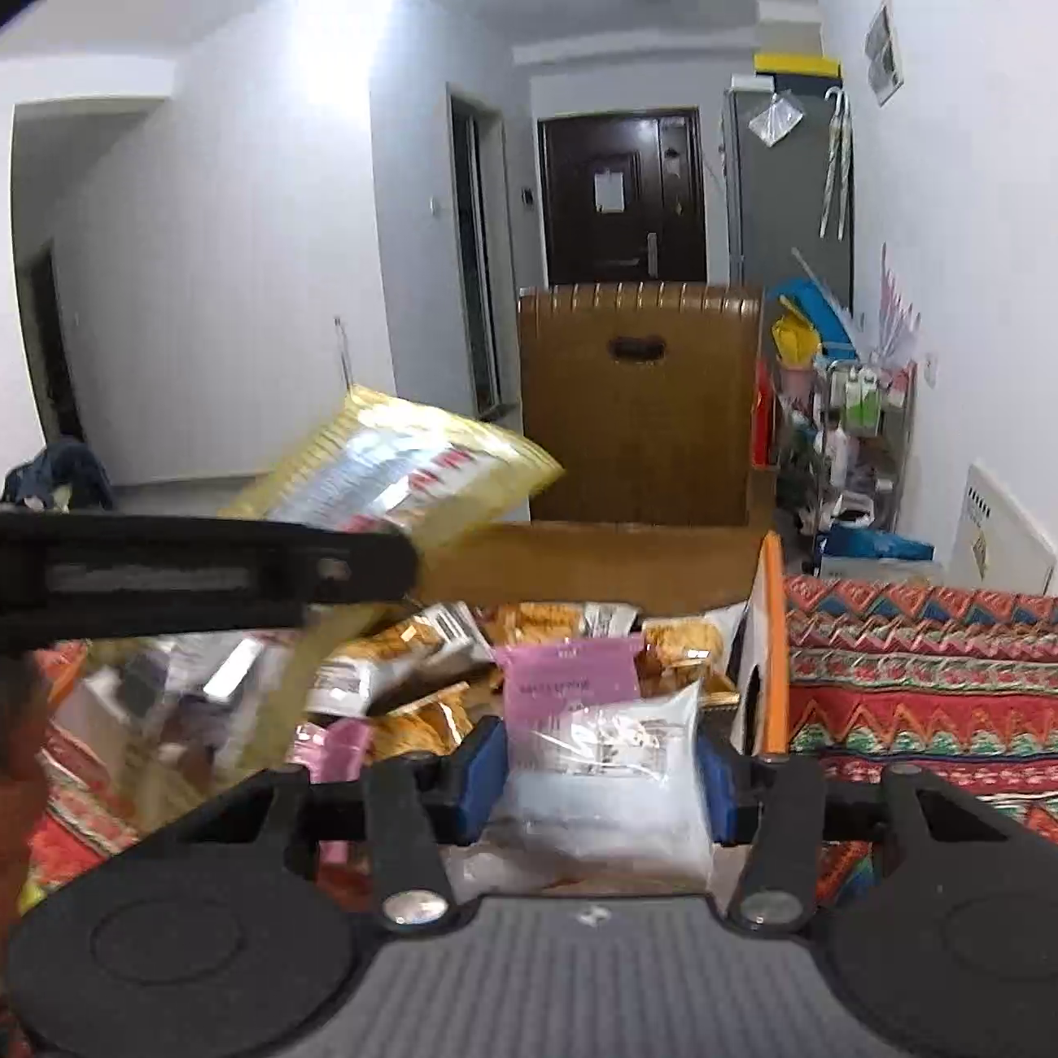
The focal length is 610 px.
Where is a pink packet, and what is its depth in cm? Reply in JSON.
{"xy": [570, 676], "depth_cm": 26.8}
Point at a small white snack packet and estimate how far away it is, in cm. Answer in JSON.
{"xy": [603, 774], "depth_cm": 12.1}
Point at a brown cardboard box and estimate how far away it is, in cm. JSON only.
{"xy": [594, 563], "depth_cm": 32.8}
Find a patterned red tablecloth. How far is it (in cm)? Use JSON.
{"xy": [1002, 676], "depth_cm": 28.5}
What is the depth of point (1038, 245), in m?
0.667
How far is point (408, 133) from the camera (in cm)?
211.1
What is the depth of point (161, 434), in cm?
286.1
